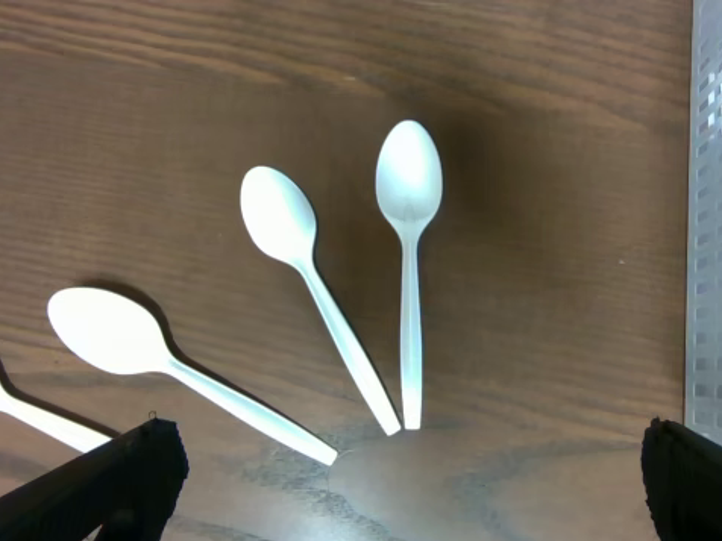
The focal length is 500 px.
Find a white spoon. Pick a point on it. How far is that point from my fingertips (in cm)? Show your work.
Where the fingertips would meet: pixel (402, 448), depth ≈ 9.5 cm
White spoon: pixel (408, 164), depth ≈ 27.8 cm
Forward = object depth − fingertip depth = 27.8 − 9.5 = 18.3 cm
Right of the fingertips ≈ 0.1 cm
Down from the fingertips ≈ -9.5 cm
Total distance = √(forward² + right² + down²) = √(18.3² + 0.1² + (-9.5)²) = 20.6 cm
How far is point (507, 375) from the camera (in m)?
0.27
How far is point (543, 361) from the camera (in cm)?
26.9
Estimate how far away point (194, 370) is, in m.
0.26
